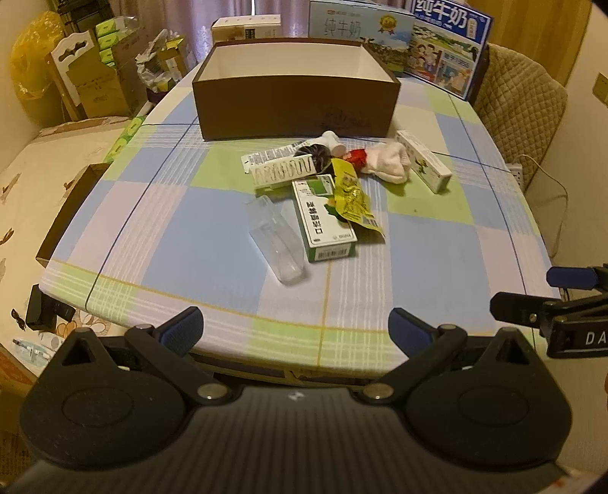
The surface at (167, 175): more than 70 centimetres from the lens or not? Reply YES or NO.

NO

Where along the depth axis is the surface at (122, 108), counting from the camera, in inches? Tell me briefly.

In camera coordinates, the surface at (122, 108) has a depth of 40.9 inches.

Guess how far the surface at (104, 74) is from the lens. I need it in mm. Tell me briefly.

The camera is separated from the surface at (104, 74) by 872 millimetres.

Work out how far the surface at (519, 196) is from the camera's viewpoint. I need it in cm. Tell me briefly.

Measured from the camera, the surface at (519, 196) is 42.7 centimetres away.

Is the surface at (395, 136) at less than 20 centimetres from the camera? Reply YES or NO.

NO

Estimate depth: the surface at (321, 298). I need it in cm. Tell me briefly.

The estimated depth of the surface at (321, 298) from the camera is 30.6 centimetres.

